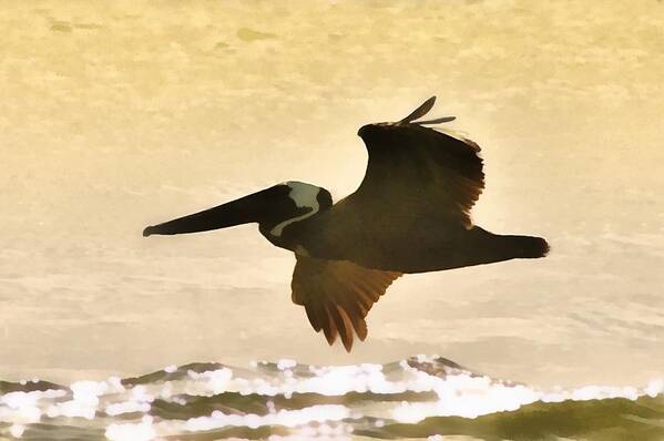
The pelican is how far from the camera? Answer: 11.9 ft
